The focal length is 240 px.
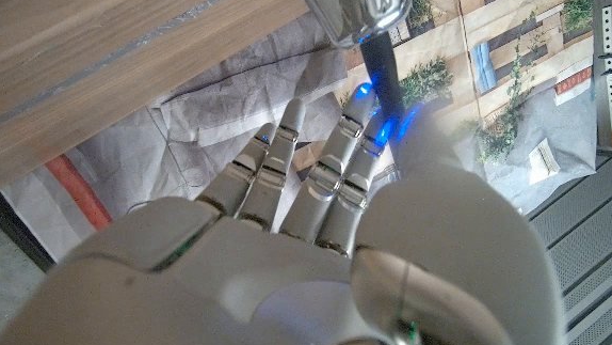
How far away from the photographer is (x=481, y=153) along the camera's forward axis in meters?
0.688

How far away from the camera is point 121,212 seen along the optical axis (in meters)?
0.550

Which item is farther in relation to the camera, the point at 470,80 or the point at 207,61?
the point at 470,80

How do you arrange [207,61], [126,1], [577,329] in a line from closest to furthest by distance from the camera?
[126,1] → [207,61] → [577,329]

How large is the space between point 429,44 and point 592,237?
5.086 ft

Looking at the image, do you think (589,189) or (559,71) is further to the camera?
(589,189)

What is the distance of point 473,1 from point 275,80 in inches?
21.30

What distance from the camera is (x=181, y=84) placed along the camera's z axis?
52.2 cm

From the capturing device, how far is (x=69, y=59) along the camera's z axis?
0.236m

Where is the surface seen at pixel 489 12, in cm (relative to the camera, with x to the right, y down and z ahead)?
(48.4, -38.8, 62.6)

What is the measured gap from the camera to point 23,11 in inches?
6.51

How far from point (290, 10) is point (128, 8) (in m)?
0.325

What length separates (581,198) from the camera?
1.448 m

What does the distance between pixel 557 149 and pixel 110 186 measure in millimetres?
1292

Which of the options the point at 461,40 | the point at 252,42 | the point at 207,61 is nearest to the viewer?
the point at 207,61

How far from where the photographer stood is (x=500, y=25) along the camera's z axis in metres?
0.641

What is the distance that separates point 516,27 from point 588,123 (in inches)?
17.64

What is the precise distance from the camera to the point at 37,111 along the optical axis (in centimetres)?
29.4

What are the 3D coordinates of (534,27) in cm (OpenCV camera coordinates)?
(64.7, -37.8, 67.2)

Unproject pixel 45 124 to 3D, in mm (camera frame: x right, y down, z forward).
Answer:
(-360, -61, 336)

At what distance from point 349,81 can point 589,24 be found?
79.1 centimetres

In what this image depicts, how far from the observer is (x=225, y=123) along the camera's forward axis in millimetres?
548

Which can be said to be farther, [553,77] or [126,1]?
[553,77]
